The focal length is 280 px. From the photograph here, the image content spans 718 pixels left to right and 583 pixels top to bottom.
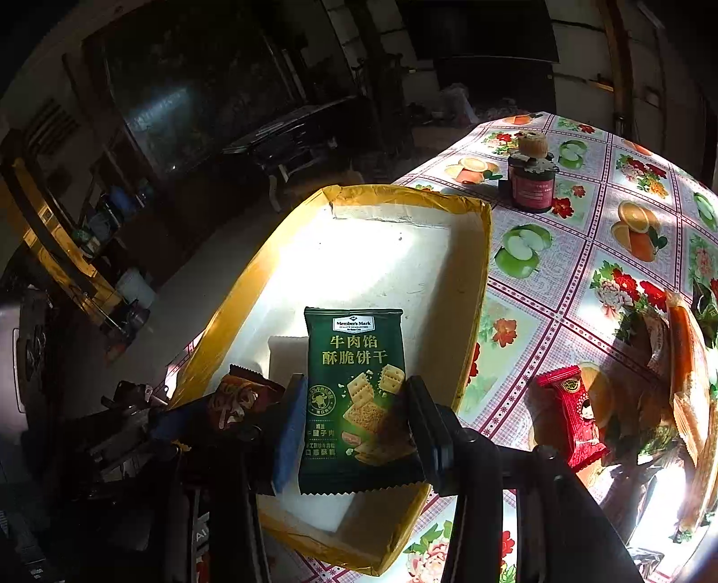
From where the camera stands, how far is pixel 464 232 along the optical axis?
0.247 meters

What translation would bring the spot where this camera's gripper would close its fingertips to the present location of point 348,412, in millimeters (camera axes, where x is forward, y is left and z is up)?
(-18, 4, -7)

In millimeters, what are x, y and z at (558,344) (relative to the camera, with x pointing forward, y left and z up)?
(159, -148, -25)

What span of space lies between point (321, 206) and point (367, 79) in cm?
274.8

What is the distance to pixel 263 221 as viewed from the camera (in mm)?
2185

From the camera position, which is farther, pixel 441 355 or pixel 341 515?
pixel 441 355

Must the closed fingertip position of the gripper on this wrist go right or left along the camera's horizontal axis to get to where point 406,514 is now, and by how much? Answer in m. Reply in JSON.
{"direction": "right", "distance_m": 0.024}

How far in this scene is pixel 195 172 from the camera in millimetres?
2063

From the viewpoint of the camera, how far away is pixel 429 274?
0.233 metres

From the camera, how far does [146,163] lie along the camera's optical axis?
1.706m

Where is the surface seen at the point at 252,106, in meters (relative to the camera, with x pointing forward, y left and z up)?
(2.214, 1.090, 2.179)

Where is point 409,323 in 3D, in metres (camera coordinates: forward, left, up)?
(0.209, -0.042, -0.011)

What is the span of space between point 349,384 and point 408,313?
0.111 meters

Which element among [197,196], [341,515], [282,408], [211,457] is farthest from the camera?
[197,196]

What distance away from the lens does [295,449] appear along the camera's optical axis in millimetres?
89

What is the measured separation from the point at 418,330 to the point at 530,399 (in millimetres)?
97

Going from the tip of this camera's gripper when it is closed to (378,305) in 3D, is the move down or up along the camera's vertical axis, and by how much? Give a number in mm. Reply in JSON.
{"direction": "up", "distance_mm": 40}

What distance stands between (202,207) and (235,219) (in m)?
0.375

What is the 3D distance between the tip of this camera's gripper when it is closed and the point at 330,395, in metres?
0.018

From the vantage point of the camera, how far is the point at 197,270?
6.839 feet

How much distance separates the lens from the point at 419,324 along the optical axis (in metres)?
0.205

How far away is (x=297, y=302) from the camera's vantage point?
253mm

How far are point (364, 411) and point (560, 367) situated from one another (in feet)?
0.473

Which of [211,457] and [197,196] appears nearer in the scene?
[211,457]

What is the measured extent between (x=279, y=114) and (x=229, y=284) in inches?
84.42

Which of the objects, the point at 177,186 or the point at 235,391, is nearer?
the point at 235,391

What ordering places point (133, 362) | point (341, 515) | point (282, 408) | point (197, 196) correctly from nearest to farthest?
point (282, 408) < point (341, 515) < point (133, 362) < point (197, 196)
